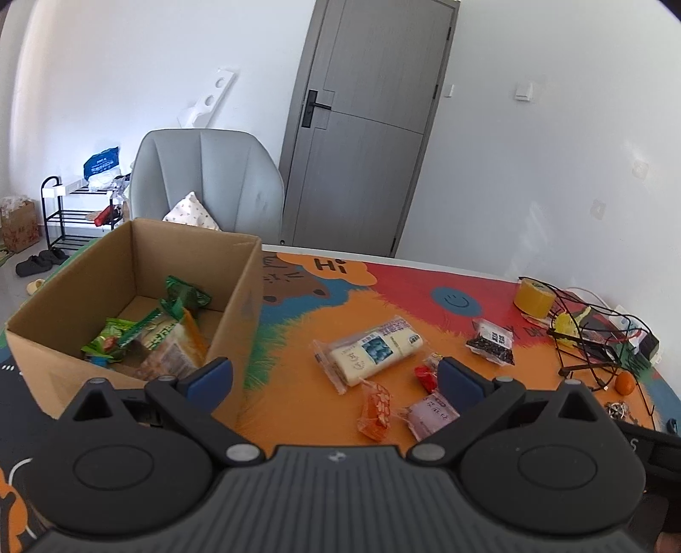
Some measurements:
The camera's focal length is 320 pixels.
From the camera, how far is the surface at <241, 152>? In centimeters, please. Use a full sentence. The distance from the camera to the surface at <241, 152> is 87.1 centimeters.
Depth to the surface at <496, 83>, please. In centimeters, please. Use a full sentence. The z-distance from the camera to the surface at <496, 83> is 113.3 centimeters.
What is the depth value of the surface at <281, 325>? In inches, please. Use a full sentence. The surface at <281, 325> has a depth from the camera of 14.2 inches.
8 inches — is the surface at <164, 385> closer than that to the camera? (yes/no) Yes
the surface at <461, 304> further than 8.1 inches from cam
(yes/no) Yes
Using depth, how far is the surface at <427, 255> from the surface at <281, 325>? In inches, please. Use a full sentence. The segment joining the surface at <427, 255> and the surface at <281, 325> has a length of 59.8 inches.
